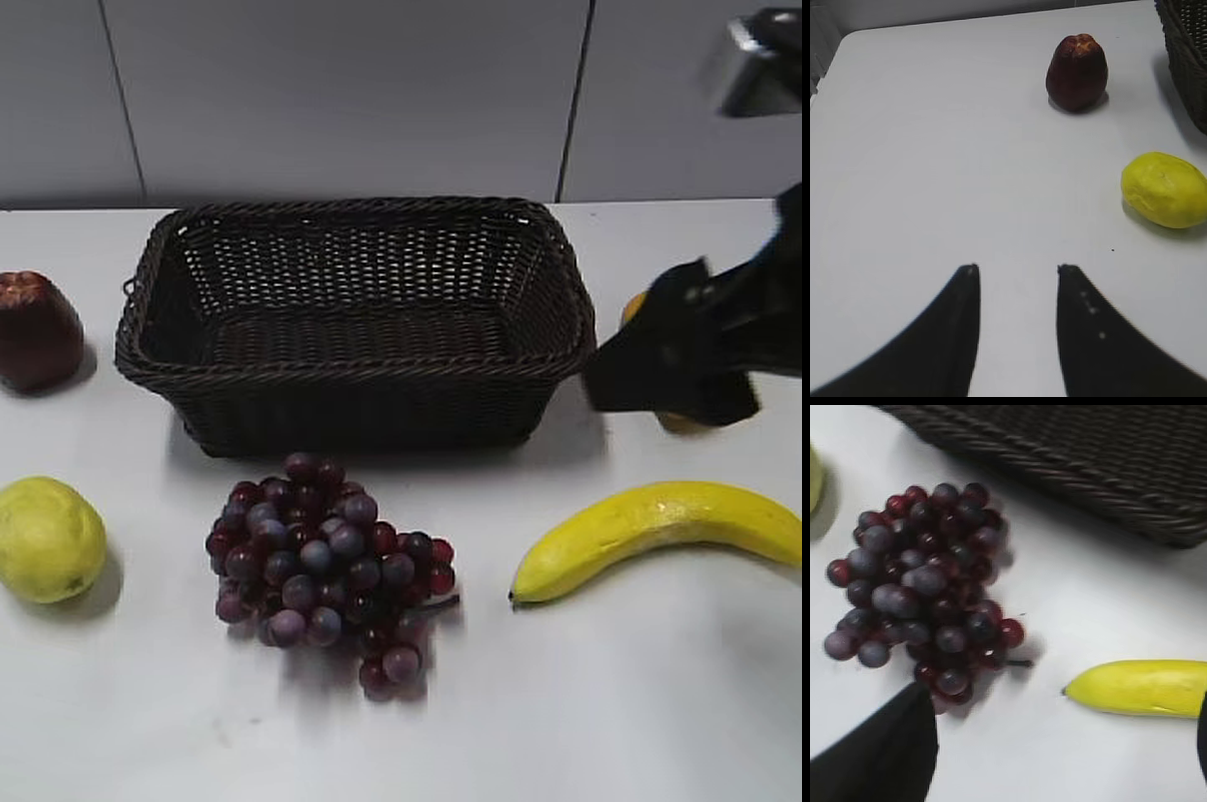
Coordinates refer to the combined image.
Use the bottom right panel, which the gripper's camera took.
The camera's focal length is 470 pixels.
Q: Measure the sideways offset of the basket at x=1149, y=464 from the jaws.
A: Should be 5.7 cm right.
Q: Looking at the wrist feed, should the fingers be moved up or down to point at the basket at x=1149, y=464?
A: Up, as the camera sees it.
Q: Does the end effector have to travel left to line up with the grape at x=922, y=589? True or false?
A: true
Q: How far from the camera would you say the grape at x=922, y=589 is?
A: Somewhere near 26.4 cm.
